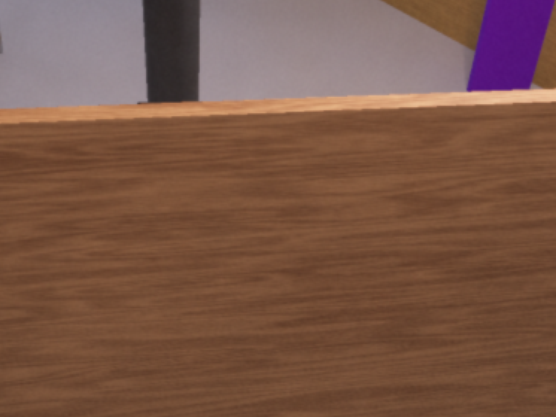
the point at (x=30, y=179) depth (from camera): 53 cm.
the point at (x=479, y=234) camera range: 65 cm.
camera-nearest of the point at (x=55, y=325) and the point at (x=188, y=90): The point at (x=55, y=325).
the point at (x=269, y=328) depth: 67 cm.
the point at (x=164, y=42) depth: 105 cm.
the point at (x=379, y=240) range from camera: 63 cm.
